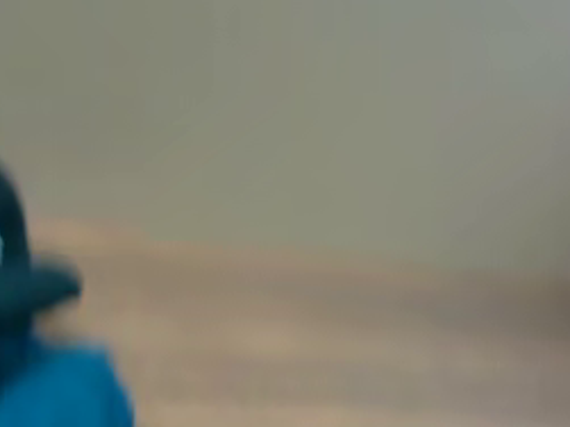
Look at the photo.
(1) Between the surface at x=219, y=325 and the surface at x=298, y=219, which is further from where the shot was taken?
Solution: surface at x=298, y=219
(2) Of the surface at x=559, y=332 and the surface at x=128, y=7, is the latter farther from the camera? (Y/N)
Solution: N
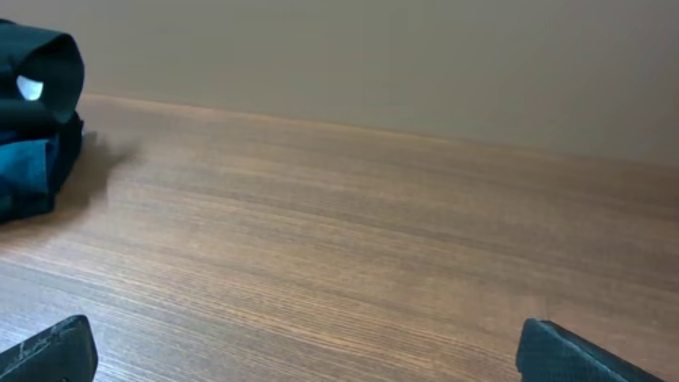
(3) Between the surface at x=543, y=186 and the surface at x=159, y=322, which is further from where the shot was taken?
Solution: surface at x=543, y=186
(4) Of the surface at x=606, y=335 and the surface at x=113, y=250, is the latter farther from the camera? (Y/N)
Solution: Y
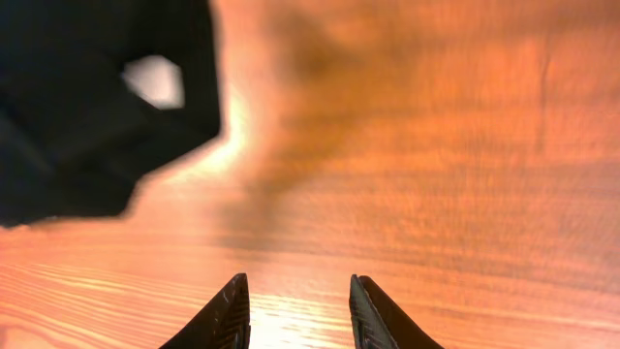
(5) Between the surface at x=76, y=264 and the surface at x=233, y=211, which is further from where the shot was taken?
Solution: surface at x=76, y=264
(6) Of the surface at x=371, y=51 and the surface at x=232, y=185, is the latter farther from the camera? (Y/N)
Solution: Y
